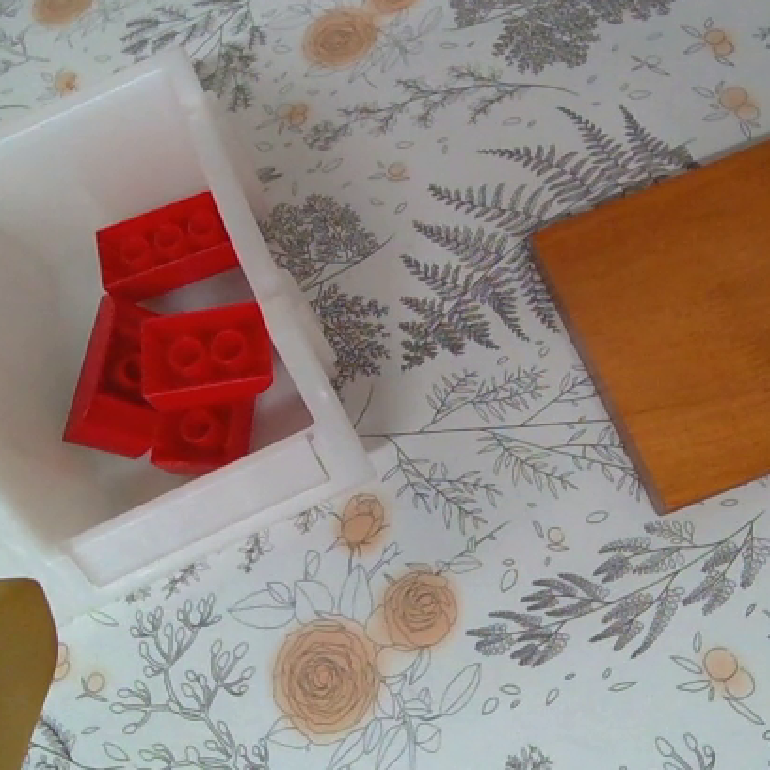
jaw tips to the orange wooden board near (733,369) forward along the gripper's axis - 16 cm
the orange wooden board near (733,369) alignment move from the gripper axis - Right 12 cm / down 5 cm
